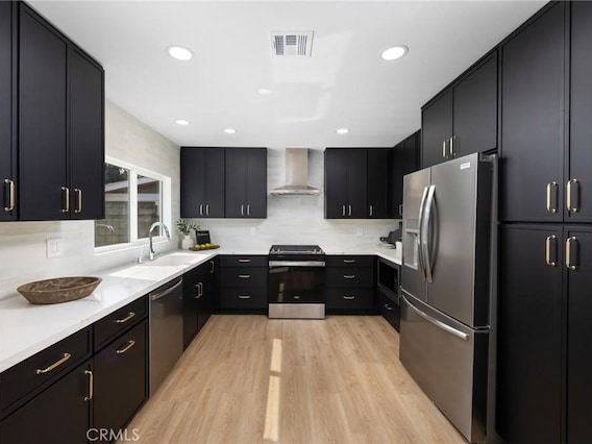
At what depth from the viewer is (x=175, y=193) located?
12.2 ft

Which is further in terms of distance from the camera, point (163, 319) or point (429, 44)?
point (163, 319)

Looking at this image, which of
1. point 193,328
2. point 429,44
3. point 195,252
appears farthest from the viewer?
point 195,252

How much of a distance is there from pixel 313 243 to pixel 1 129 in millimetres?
3627

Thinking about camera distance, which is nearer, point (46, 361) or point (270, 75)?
point (46, 361)

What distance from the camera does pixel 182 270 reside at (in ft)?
7.69

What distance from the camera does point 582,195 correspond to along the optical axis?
45.6 inches

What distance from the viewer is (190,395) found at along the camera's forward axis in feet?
6.51

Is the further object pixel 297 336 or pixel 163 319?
pixel 297 336

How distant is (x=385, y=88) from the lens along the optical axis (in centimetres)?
210

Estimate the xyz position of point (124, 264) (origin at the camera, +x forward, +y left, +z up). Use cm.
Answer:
(249, 168, -41)

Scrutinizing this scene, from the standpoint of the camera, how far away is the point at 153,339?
1863 millimetres

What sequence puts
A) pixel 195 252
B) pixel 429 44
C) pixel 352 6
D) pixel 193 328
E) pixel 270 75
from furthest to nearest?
pixel 195 252 > pixel 193 328 > pixel 270 75 > pixel 429 44 > pixel 352 6

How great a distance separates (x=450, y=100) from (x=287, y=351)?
8.71 ft

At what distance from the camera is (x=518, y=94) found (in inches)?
57.9

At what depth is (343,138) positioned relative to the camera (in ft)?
11.5

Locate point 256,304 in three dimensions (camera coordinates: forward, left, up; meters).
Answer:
(3.61, 0.55, -1.15)

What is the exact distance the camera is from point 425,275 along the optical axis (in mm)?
1961

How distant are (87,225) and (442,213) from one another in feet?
8.74

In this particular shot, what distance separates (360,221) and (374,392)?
8.65 feet

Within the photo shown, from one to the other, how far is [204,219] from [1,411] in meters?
3.38

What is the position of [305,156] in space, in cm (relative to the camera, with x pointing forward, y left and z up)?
(398, -14, 98)

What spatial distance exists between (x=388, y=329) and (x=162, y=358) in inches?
99.4
